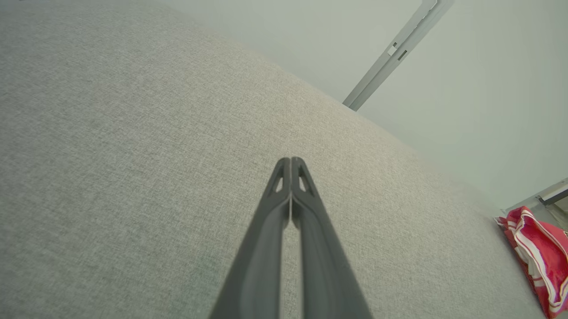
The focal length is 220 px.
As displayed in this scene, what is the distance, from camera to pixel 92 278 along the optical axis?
0.364 feet

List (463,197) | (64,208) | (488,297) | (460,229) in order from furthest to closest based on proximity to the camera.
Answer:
1. (463,197)
2. (460,229)
3. (488,297)
4. (64,208)

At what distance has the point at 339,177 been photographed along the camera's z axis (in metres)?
0.252

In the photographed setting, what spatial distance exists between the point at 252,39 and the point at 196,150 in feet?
1.888

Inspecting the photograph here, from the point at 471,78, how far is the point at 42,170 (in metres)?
0.933

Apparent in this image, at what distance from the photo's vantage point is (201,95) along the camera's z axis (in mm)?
230

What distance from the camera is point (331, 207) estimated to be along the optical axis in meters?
0.217

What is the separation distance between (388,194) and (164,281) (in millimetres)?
257

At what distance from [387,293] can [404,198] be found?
142mm

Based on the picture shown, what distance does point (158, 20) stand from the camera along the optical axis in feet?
0.950

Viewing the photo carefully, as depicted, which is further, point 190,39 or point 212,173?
point 190,39

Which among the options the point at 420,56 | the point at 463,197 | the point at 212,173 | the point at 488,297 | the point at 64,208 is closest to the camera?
the point at 64,208

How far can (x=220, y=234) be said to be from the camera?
0.154 m

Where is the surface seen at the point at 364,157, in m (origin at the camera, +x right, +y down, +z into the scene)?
(0.115, 0.006, 0.309)

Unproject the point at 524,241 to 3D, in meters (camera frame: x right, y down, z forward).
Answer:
(0.420, 0.154, 0.353)

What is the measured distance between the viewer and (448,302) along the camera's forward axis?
214 millimetres

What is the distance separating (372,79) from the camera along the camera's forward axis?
68.8 cm

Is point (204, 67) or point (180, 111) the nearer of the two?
point (180, 111)

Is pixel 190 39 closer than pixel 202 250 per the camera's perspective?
No

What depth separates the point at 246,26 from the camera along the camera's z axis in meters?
0.624

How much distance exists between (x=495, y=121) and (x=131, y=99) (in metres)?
1.043

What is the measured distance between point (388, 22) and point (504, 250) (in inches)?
22.73

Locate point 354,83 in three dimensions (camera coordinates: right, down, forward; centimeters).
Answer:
(23.2, -23.0, 70.7)
